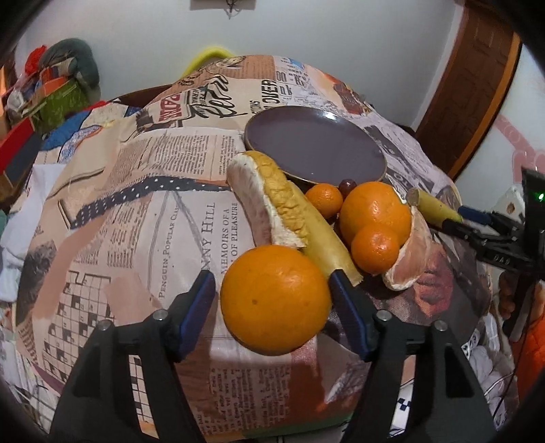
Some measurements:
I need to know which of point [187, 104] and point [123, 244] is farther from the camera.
Point [187, 104], it's more distant.
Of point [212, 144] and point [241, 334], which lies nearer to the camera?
Point [241, 334] is nearer the lens.
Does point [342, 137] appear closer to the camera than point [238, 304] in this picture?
No
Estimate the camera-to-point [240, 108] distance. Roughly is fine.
About 14 inches.
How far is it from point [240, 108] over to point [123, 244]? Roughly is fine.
13 inches or so.
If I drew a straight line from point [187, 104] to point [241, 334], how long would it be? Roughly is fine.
Best guess: 15 inches.
